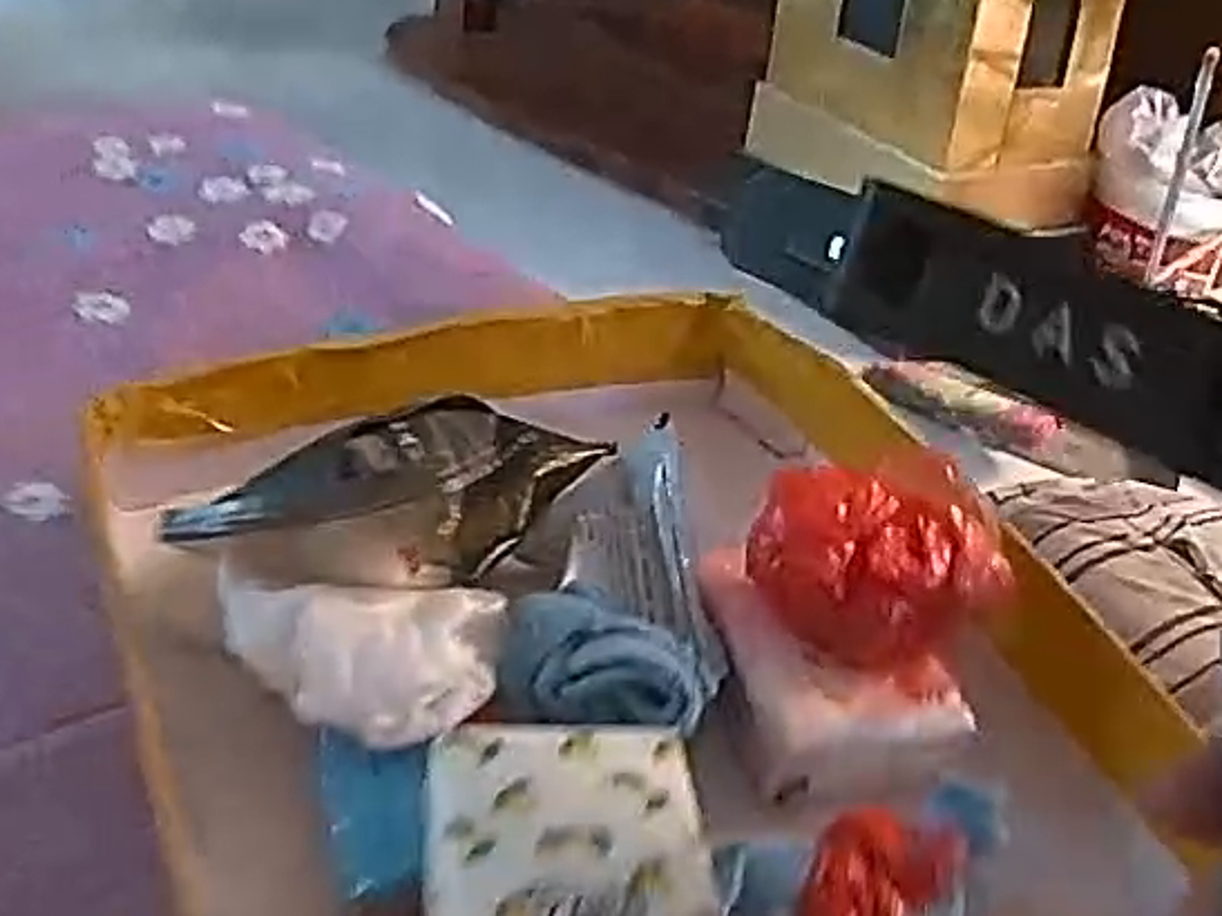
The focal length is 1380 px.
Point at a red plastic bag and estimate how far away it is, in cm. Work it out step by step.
Pixel: (865, 566)
Edges: (871, 671), (881, 477)
Size in pixels = √((881 - 871)² + (671 - 477)²) = 194 px
Real size ≈ 4.9 cm
Distance from the camera = focal length × real size / size in pixels = 1380 × 4.9 / 194 = 34.9 cm
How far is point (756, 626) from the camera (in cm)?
34.2
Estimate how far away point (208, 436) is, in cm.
42.0
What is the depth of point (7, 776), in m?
0.337
